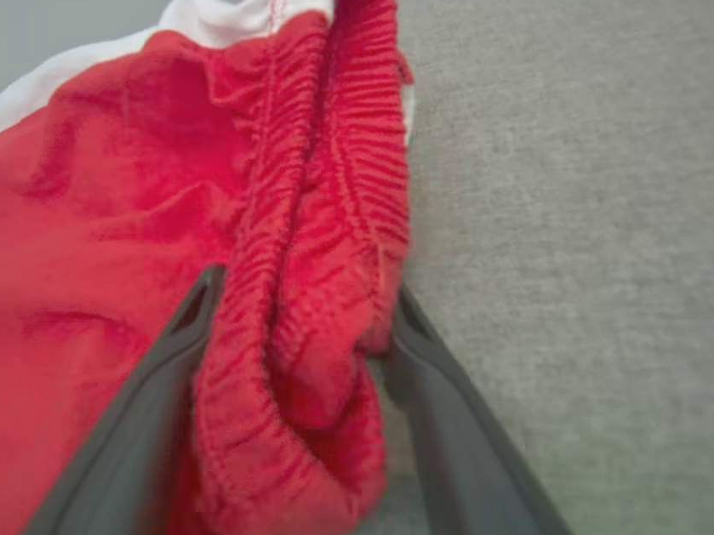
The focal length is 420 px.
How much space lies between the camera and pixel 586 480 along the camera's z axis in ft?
0.243

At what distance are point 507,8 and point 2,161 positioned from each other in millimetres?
196

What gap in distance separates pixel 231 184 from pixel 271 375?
60 millimetres

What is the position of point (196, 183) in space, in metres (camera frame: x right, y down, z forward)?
(-0.046, -0.024, 0.114)

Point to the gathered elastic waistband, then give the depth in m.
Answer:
(315, 234), 0.088 m

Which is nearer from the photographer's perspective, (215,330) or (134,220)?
(215,330)

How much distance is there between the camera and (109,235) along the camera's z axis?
11.4 centimetres

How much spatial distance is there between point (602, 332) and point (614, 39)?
101mm

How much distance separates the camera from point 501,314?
0.301 feet

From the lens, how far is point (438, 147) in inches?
4.81

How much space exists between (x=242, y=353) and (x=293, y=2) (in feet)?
0.257

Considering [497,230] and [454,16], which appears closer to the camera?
[497,230]

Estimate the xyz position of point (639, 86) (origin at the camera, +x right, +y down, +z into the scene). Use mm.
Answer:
(77, -50, 120)

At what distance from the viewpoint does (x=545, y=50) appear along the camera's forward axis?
0.451ft

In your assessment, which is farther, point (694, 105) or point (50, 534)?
point (694, 105)

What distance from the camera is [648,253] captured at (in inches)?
3.66

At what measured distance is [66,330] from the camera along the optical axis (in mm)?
102

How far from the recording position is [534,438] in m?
0.079
